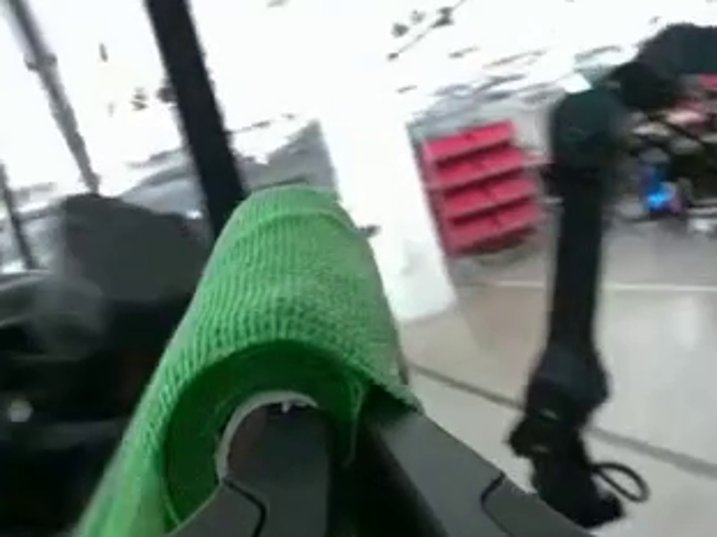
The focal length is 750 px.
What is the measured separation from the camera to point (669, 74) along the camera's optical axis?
62.4 centimetres

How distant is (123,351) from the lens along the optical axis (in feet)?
0.869

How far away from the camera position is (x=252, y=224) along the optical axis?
0.144 m

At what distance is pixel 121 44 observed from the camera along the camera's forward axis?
13.289ft

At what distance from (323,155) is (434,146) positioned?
2.407 ft

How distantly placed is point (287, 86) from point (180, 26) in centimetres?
423.3

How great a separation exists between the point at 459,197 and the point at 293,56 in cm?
146.6

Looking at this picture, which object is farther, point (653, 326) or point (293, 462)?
point (653, 326)

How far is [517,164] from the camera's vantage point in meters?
5.094

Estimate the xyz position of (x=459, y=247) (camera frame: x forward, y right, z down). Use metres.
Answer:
(5.300, 0.681, -0.141)

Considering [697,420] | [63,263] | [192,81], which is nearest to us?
[63,263]

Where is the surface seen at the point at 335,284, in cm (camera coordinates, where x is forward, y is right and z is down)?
(11.6, -0.4, 0.3)

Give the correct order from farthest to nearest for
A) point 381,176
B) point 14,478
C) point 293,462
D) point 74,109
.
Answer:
point 381,176, point 74,109, point 14,478, point 293,462

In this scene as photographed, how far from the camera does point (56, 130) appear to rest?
398.5 cm

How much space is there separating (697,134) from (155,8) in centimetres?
560.6

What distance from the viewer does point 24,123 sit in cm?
394.6

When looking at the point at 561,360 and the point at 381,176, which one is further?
the point at 381,176

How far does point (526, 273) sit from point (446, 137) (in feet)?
3.968

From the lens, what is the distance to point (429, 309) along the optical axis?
16.659 ft

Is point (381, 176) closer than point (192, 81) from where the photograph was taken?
No

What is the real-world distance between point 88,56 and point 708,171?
4.235 metres

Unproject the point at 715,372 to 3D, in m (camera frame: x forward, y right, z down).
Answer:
(3.287, 1.480, 0.437)

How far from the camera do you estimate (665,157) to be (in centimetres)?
578.6
